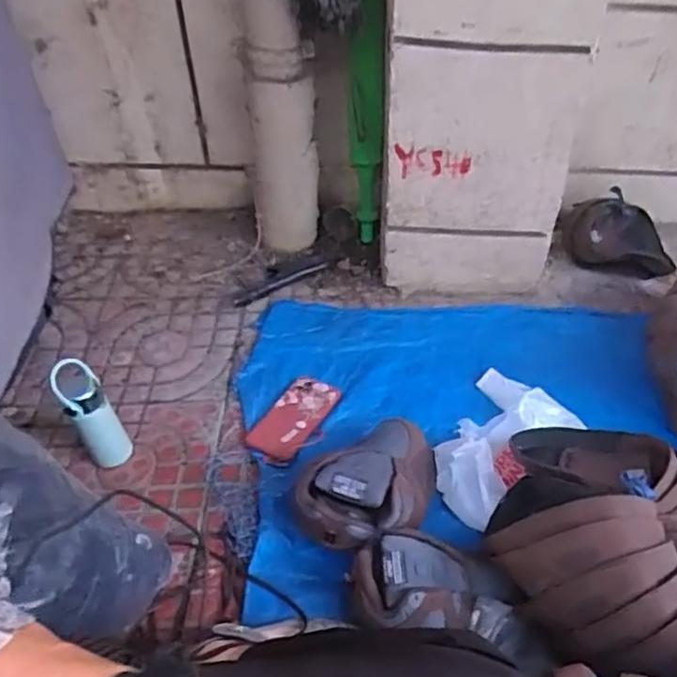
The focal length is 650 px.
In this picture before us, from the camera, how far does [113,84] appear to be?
1368 millimetres

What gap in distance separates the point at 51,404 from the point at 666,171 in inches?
50.06

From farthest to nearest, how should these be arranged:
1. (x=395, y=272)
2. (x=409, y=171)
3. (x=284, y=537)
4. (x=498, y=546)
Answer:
(x=395, y=272) → (x=409, y=171) → (x=284, y=537) → (x=498, y=546)

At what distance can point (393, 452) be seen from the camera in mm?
873

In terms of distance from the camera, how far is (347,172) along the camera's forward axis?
141.3cm

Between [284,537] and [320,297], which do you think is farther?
[320,297]

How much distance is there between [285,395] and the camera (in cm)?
105.8

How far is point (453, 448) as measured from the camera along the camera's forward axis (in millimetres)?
892

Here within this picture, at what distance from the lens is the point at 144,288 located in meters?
1.34

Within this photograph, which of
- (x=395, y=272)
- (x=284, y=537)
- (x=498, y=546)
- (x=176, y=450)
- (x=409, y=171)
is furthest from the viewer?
(x=395, y=272)

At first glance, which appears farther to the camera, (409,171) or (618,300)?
(618,300)

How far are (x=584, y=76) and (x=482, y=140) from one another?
17.7 centimetres

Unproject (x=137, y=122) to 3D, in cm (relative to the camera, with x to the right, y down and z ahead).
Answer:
(-40.0, -43.1, 142.4)

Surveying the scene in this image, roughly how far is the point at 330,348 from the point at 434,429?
25.2 centimetres

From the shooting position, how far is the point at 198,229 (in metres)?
1.45

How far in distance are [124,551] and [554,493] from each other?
19.87 inches

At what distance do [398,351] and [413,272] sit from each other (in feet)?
0.57

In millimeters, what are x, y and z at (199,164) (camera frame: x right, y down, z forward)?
(-285, -361, 1459)

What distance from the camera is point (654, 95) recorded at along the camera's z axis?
126.8cm

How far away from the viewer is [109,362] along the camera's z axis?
1171 millimetres

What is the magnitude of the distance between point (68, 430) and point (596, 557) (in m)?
0.80

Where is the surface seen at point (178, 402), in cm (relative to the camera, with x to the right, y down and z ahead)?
(-25.6, 10.8, 108.9)
